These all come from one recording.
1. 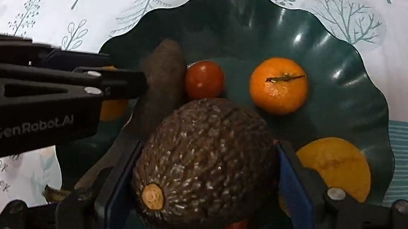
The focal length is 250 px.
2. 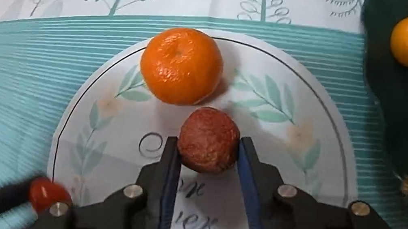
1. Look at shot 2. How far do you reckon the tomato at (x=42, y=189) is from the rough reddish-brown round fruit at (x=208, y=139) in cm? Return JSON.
{"value_cm": 9.9}
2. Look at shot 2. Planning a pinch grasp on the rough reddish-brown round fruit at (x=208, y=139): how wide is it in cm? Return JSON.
{"value_cm": 2.7}
